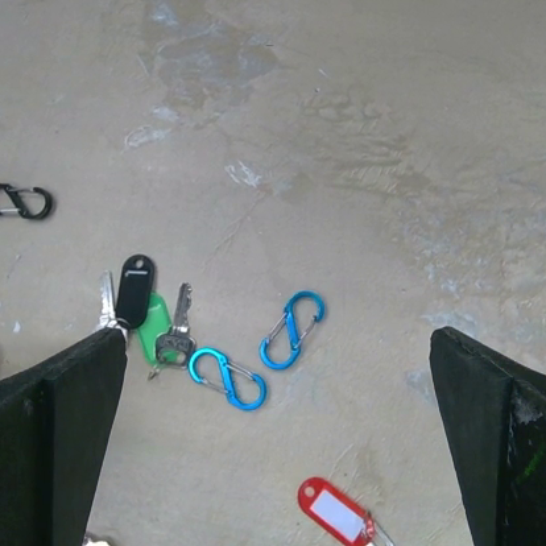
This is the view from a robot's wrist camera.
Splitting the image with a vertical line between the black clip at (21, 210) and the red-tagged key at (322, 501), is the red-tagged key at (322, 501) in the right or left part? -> right
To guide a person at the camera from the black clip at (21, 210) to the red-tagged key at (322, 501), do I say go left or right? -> right
